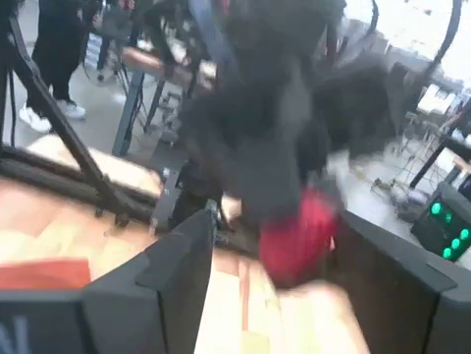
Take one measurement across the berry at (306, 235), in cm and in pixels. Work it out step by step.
True size ≈ 3.0 cm
Edge pixels: (267, 272), (334, 210)
Apparent size = √((334 − 267)² + (272 − 210)²) = 91 px
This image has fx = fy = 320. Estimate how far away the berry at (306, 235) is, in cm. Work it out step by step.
Distance from the camera = focal length × true size / apparent size = 320 × 3.0 / 91 = 10.5 cm
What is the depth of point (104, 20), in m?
1.70
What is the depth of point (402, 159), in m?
4.24
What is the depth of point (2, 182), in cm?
53.4
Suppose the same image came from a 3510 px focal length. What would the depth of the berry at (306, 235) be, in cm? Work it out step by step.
Distance from the camera = focal length × true size / apparent size = 3510 × 3.0 / 91 = 115.7 cm
